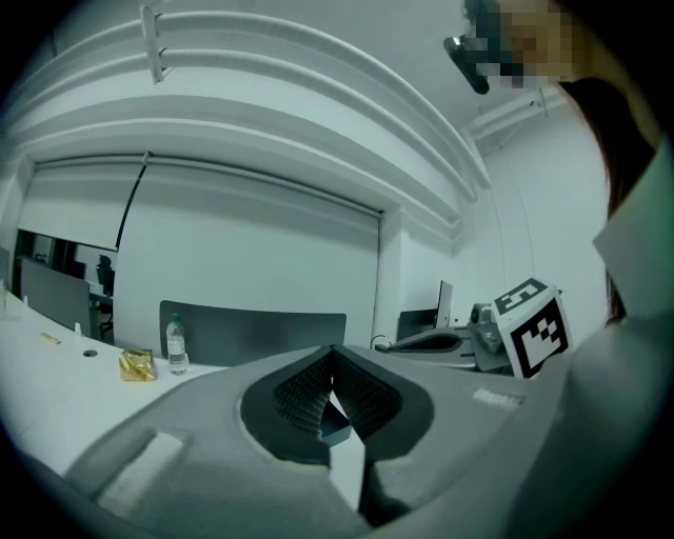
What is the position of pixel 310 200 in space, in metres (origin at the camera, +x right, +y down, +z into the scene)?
(-0.173, -0.462, 1.031)

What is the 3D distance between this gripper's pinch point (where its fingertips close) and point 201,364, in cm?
74.5

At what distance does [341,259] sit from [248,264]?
606 millimetres

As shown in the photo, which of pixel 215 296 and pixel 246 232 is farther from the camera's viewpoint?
pixel 246 232

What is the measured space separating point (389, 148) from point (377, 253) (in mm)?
834

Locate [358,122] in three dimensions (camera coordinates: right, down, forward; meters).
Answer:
(0.166, -1.049, 0.901)

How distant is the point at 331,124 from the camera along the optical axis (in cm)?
78.4

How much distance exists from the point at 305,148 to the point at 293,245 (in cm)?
61.1

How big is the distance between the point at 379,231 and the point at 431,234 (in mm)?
562

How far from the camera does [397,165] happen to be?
3.388ft

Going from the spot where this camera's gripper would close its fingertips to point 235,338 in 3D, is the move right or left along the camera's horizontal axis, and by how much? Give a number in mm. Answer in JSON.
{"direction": "left", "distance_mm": 411}

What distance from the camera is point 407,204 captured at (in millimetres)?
1185

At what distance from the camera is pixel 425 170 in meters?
1.254

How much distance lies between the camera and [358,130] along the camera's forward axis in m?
0.889

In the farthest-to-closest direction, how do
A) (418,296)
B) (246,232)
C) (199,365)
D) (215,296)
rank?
(418,296)
(246,232)
(215,296)
(199,365)

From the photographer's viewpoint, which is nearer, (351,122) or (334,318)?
(334,318)

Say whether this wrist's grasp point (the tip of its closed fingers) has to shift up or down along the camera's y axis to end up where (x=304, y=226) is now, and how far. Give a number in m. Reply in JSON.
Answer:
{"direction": "up", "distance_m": 0.321}

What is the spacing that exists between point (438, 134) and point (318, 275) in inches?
46.02

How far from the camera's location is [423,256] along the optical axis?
1.300 meters

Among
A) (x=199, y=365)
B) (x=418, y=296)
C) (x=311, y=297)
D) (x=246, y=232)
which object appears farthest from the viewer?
(x=418, y=296)

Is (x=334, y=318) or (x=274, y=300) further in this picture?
(x=274, y=300)

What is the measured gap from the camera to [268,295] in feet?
2.852

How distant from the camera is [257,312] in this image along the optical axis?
594 mm

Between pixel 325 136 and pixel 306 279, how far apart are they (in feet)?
3.006

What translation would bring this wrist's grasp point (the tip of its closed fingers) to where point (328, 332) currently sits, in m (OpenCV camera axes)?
(-0.044, 0.256, 0.623)

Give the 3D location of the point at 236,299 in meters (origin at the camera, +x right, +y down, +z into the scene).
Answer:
(-0.547, 0.175, 0.788)

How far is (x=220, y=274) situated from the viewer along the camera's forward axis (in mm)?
758
